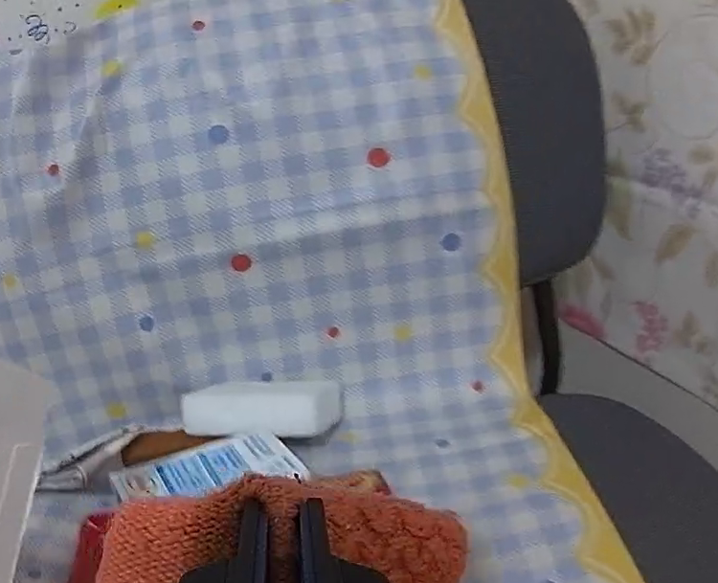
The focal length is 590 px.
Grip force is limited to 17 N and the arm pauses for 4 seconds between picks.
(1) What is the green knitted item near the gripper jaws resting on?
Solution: The knitted item is orange, not green; it's among other items on the checked tablecloth.
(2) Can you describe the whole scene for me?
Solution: A table is covered with a blue and white checked cloth that has colourful dots and a scalloped yellow border. A white block, a blue and white packet and an orange knitted item are grouped near the black gripper jaws. Beyond the table's edge are a dark grey chair and a floral-patterned surface.
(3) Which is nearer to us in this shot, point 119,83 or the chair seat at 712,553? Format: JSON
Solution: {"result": "chair seat at 712,553"}
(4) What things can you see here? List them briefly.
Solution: Checked tablecloth, white block, orange knitted item, blue and white packet, office chair, black gripper jaws.
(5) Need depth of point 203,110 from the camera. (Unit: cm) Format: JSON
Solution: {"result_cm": 41.1}
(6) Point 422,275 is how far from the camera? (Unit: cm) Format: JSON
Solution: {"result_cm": 45.4}
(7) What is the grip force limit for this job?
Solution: The grip force limit is 17 N.
